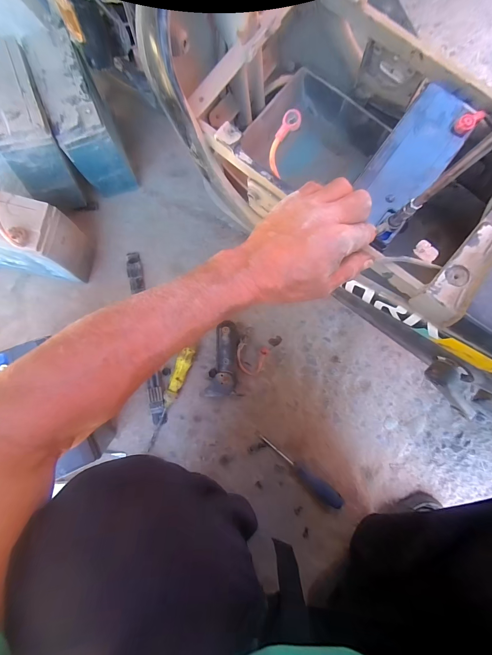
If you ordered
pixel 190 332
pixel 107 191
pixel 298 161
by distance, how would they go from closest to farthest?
pixel 190 332, pixel 298 161, pixel 107 191

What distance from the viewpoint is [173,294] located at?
0.245 metres

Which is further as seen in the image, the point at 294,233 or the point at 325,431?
the point at 325,431

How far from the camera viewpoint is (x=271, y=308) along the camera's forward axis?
574 millimetres

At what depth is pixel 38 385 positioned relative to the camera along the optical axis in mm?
202

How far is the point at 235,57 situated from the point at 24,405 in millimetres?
402

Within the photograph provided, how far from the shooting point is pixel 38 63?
44.0 cm

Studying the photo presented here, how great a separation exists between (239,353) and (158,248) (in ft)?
0.860

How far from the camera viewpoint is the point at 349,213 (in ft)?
0.844

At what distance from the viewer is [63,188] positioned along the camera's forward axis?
1.653 feet

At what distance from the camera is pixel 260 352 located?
561 mm

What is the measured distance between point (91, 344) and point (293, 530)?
0.500 m

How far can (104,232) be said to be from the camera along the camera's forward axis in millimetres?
590

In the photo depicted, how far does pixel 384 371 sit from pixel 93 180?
63.9cm

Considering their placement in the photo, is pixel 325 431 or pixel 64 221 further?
pixel 325 431

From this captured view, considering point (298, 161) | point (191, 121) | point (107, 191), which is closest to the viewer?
point (191, 121)

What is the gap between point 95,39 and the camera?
1.367 ft

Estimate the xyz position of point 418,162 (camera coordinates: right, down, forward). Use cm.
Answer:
(18.5, -17.6, 31.6)

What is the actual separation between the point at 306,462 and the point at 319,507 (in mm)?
83

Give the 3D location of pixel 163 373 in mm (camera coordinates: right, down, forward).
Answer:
(-153, 85, 548)

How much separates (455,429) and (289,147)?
1.981 ft

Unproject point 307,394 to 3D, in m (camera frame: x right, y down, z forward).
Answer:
(0.116, 0.128, 0.559)

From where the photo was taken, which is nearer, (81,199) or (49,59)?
(49,59)
